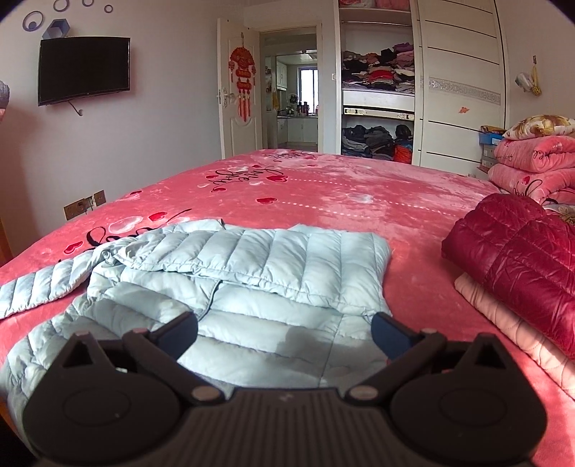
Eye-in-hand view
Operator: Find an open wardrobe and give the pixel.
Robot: (x=377, y=79)
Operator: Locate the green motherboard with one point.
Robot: not in the image
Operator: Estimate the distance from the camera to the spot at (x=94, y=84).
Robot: 39.8 inches
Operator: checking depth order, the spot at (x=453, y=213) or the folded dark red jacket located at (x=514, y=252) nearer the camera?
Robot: the folded dark red jacket located at (x=514, y=252)
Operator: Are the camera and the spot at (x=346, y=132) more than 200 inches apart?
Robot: no
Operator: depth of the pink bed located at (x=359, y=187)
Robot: 30.4 inches
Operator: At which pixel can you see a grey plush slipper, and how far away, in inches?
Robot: not in frame
